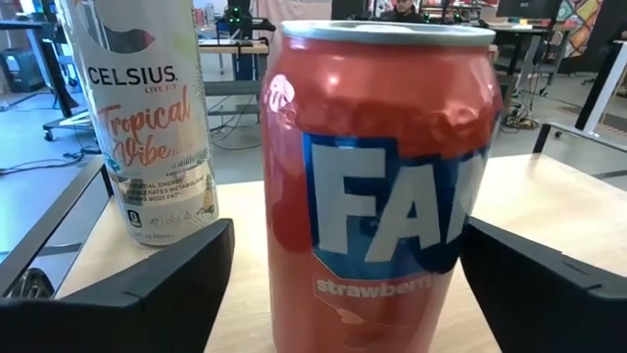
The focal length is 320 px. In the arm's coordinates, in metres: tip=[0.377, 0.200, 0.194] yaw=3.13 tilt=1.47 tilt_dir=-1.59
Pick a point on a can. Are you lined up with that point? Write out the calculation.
Can: at (379, 118)
Where the gripper would land, going straight down: (331, 349)
Gap right in the picture ≈ -0.001 m
Gap up in the picture ≈ -0.031 m, after correcting for the viewing angle (in raw pixels, the point is above the landing spot)
Picture right, in the arm's axes = (cos(yaw), sin(yaw)) = (cos(3.13), sin(3.13)) = (-1.000, 0.012)
Picture up, in the arm's axes = (-sin(yaw), cos(yaw)) = (-0.012, -1.000)
Move = gap right × picture right + gap up × picture up = -0.001 × (-1.000, 0.012) + (-0.031) × (-0.012, -1.000) = (0.001, 0.031) m
New position = tip + move = (0.377, 0.200) + (0.001, 0.031) = (0.378, 0.231) m
Distance to move = √(0.001² + 0.031²) = 0.031 m
Lined up (within 0.02 m)? 0.031 ≥ 0.02, so no
